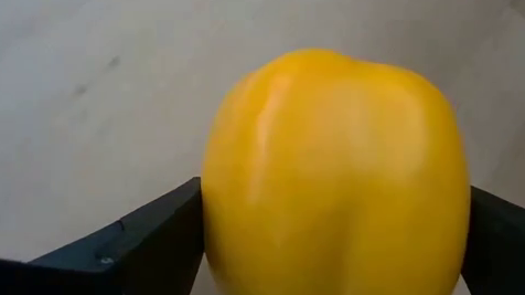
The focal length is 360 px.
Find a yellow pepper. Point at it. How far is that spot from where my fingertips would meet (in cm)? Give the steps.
Where the fingertips would meet: at (316, 197), depth ≈ 11.0 cm
Yellow pepper: at (335, 191), depth ≈ 7.7 cm
Ahead = object depth - fingertip depth = 7.7 - 11.0 = -3.3 cm
Right of the fingertips ≈ 0.1 cm
Down from the fingertips ≈ -0.7 cm
Distance = sqrt(ahead^2 + right^2 + down^2) = sqrt((-3.3)^2 + 0.1^2 + (-0.7)^2) = 3.4 cm
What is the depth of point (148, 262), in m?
0.070
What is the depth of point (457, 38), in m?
0.202
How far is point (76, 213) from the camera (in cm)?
13.1
